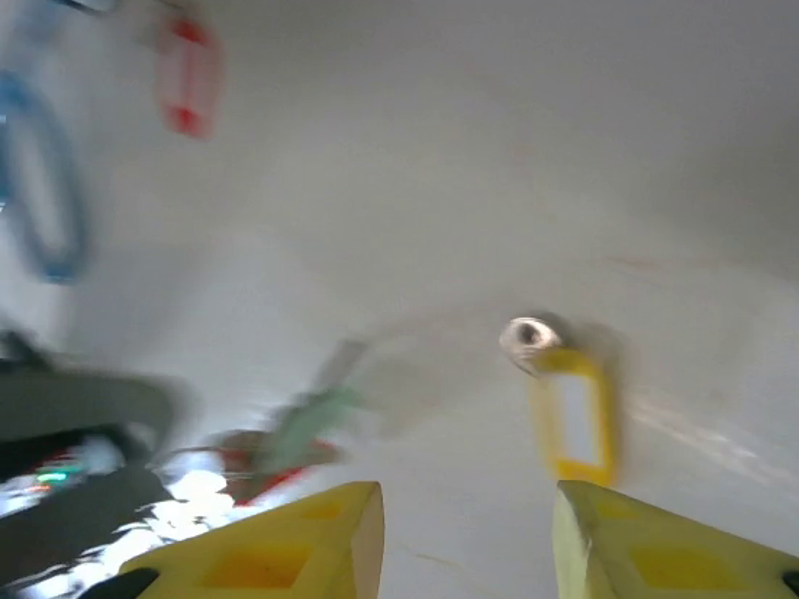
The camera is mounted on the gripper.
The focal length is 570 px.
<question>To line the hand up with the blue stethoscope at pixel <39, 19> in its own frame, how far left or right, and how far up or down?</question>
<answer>24.5 centimetres left / 7.3 centimetres up</answer>
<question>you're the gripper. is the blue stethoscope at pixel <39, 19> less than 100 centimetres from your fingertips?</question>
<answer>yes</answer>
